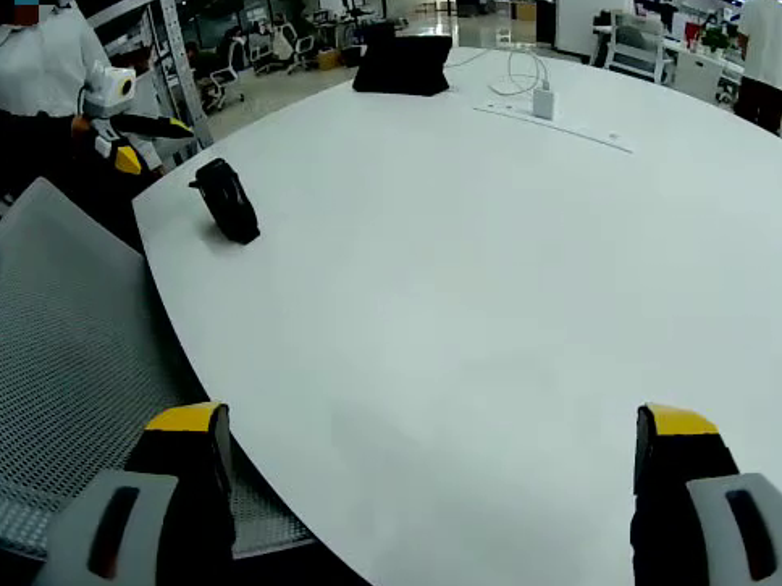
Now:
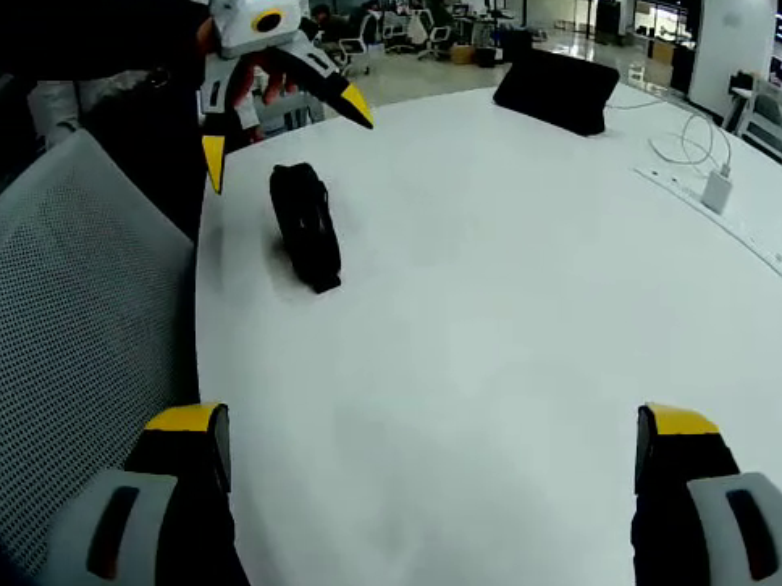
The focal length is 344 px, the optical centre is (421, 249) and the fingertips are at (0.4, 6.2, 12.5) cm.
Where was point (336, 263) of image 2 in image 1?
[255, 221]
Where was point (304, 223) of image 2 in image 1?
[226, 193]
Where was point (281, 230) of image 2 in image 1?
[211, 208]
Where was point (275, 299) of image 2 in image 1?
[216, 260]
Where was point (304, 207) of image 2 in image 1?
[224, 181]
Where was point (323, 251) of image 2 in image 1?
[243, 212]
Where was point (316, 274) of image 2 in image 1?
[241, 233]
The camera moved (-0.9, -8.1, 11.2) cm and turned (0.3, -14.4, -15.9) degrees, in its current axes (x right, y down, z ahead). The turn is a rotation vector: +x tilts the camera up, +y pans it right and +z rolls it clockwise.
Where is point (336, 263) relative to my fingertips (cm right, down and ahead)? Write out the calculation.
In image 1: (255, 221)
Lens distortion: too large to triangulate
Depth ≈ 28.4 cm
Right of the camera ≈ -7.2 cm
Down from the camera ≈ 1.2 cm
Offset = (right, down, depth) − fingertips = (-7.2, 1.2, 28.4) − (0.4, 6.2, 12.5) = (-7.6, -5.0, 15.9) cm
If I closed now, would that point be between the fingertips? no
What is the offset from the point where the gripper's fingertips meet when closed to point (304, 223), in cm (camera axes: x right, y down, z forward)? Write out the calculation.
In image 1: (226, 193)
Lens distortion: too large to triangulate
Depth ≈ 26.3 cm
Right of the camera ≈ -9.4 cm
Down from the camera ≈ -2.1 cm
Offset = (right, down, depth) − fingertips = (-9.4, -2.1, 26.3) − (0.4, 6.2, 12.5) = (-9.8, -8.3, 13.8) cm
If I closed now, would that point be between the fingertips? no
